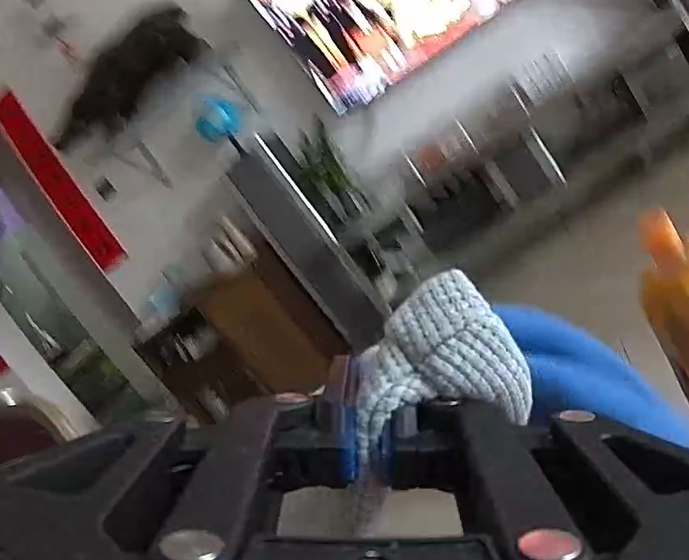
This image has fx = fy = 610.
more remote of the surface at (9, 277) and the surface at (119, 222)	the surface at (9, 277)
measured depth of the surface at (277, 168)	2.38 m
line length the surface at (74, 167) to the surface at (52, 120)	0.26 m
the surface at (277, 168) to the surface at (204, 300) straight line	0.62 m
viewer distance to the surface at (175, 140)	2.58 m
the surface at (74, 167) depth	2.75 m
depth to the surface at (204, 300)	2.48 m
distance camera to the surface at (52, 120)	2.67 m
